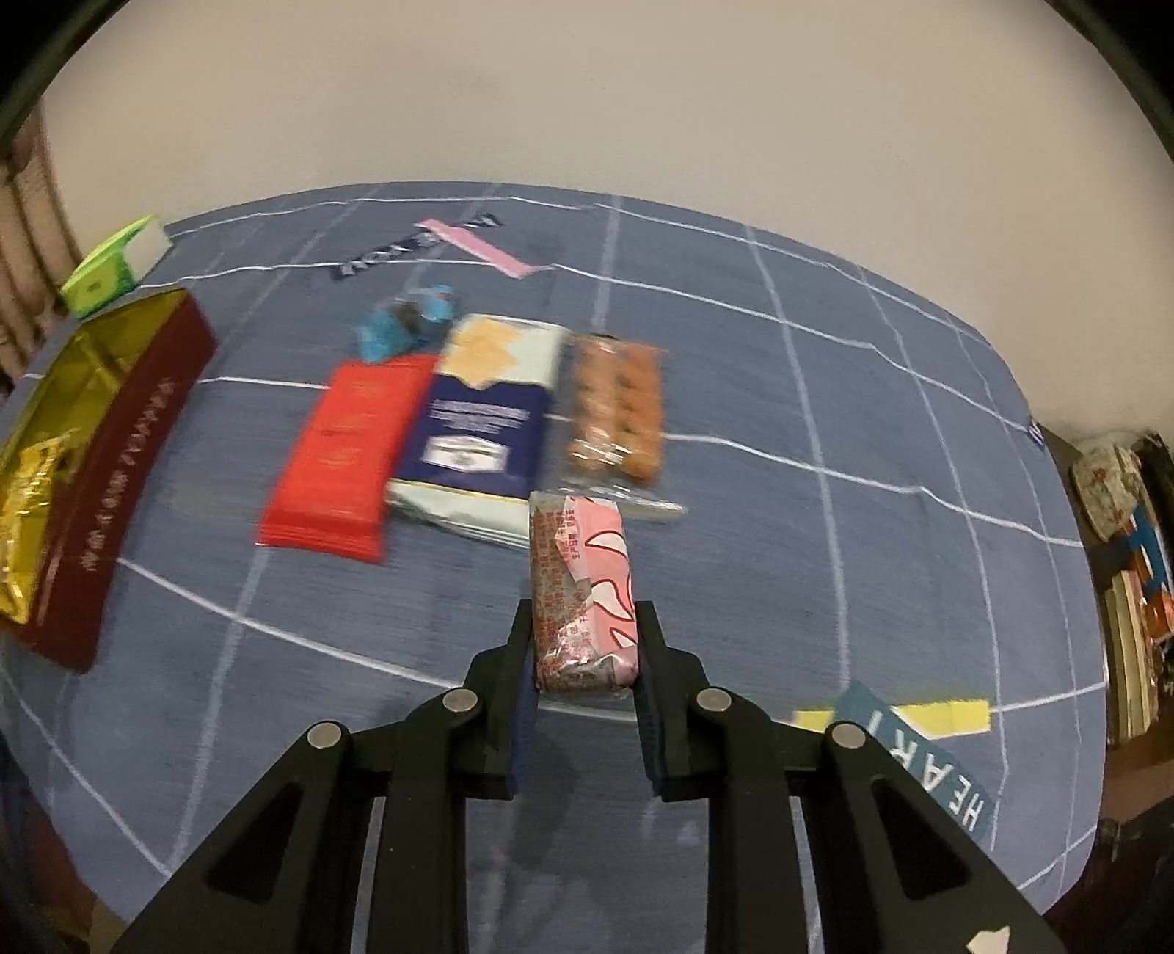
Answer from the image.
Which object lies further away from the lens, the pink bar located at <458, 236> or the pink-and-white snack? Looks like the pink bar.
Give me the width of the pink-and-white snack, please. Just about 0.9 in.
